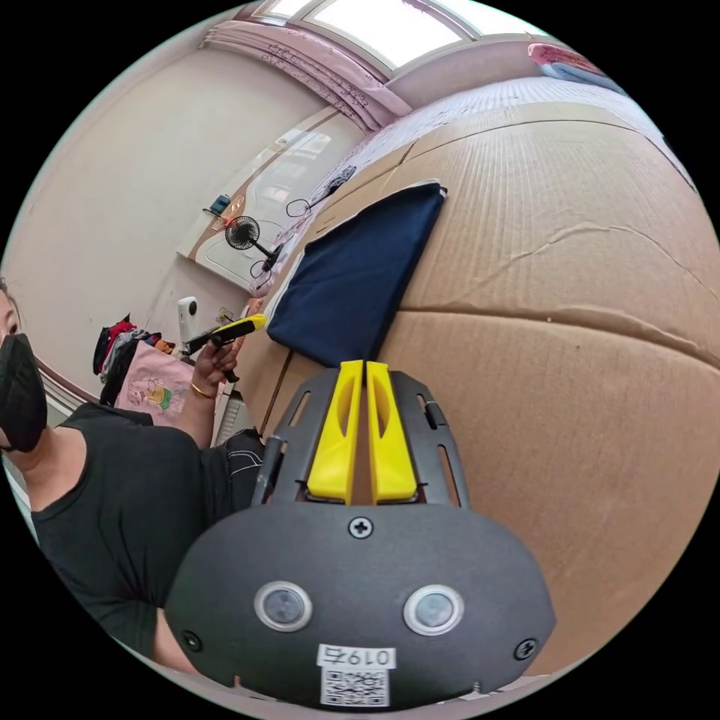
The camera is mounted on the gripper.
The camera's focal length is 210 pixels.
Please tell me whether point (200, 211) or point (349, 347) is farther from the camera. point (200, 211)
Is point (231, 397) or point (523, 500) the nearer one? point (523, 500)
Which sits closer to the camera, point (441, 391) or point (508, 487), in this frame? point (508, 487)
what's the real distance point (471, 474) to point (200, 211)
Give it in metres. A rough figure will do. 2.15
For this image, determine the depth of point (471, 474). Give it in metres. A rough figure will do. 0.13
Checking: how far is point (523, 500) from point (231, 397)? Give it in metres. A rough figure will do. 1.45
